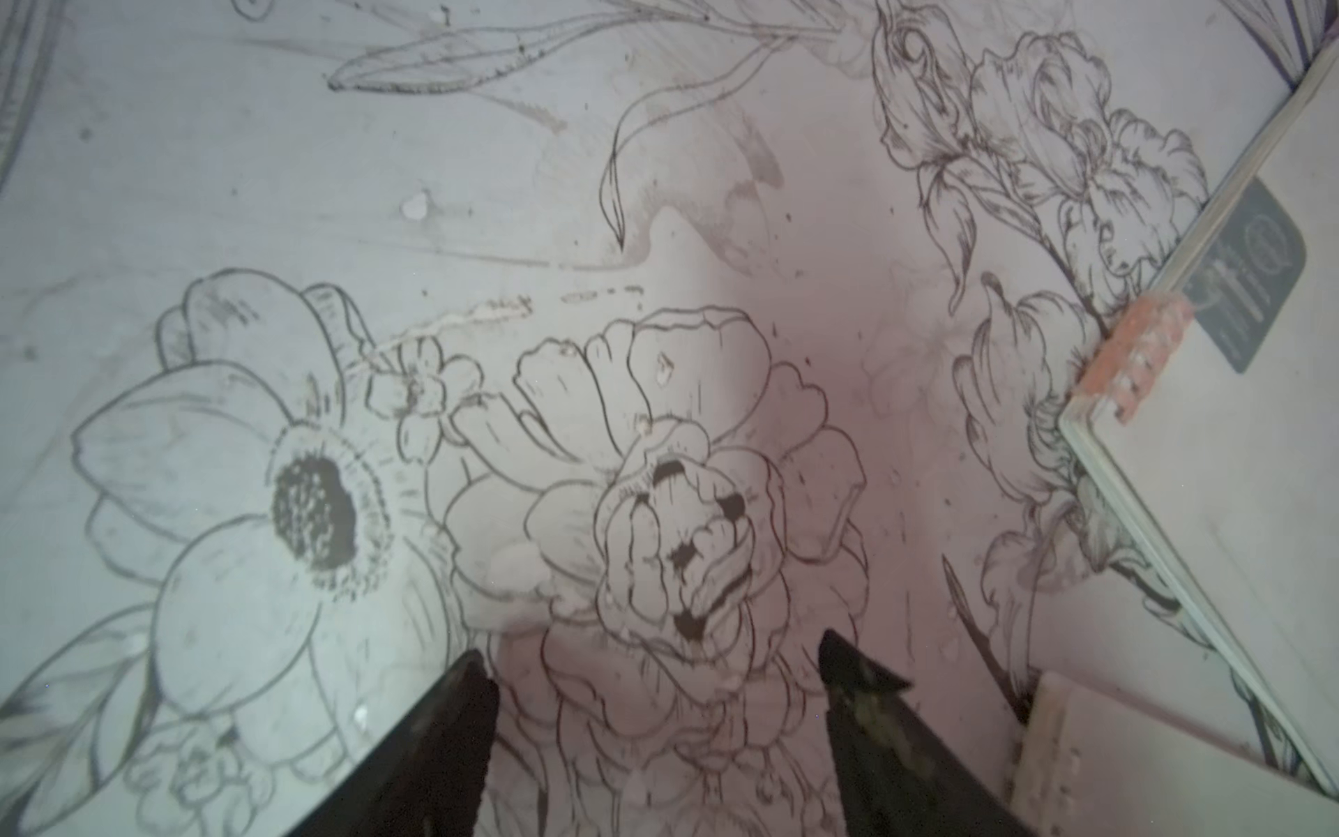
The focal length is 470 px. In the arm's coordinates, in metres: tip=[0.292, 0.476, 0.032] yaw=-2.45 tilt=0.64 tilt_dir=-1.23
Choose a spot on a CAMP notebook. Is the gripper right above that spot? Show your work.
CAMP notebook: pixel (1211, 451)
Spot straight below the gripper: (642, 649)
Gap right in the image ≈ 0.182 m
Gap up in the image ≈ 0.046 m
Image right, in the arm's axes = (cos(yaw), sin(yaw)) = (cos(-2.45), sin(-2.45)) = (-0.770, -0.638)
Image up, in the arm's axes = (-sin(yaw), cos(yaw)) = (0.638, -0.770)
Move = gap right × image right + gap up × image up = 0.182 × (-0.770, -0.638) + 0.046 × (0.638, -0.770) = (-0.111, -0.152) m
Target = tip + move = (0.292, 0.476) + (-0.111, -0.152) = (0.181, 0.324) m
Length of the move = √((-0.111)² + (-0.152)²) = 0.188 m
Lined up (within 0.02 m)? 0.188 ≥ 0.02, so no
